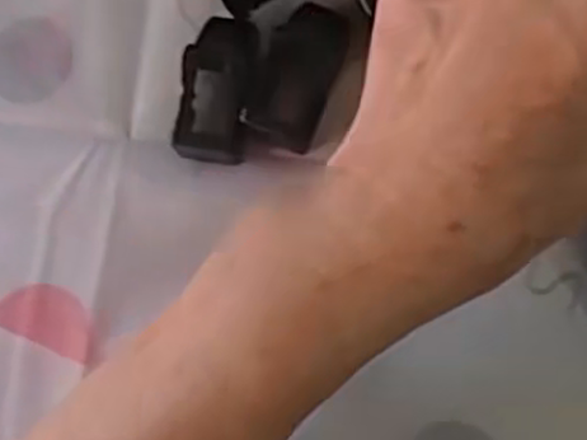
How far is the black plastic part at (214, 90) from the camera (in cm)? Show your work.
Opposite edges: (226, 17), (203, 161)
Physical size ~ 4.9 cm
Apparent size = sqrt((226 - 203)**2 + (161 - 17)**2) = 146 px
Focal length ~ 890 px
Distance from the camera = focal length * physical size / apparent size = 890 * 4.9 / 146 = 29.9 cm
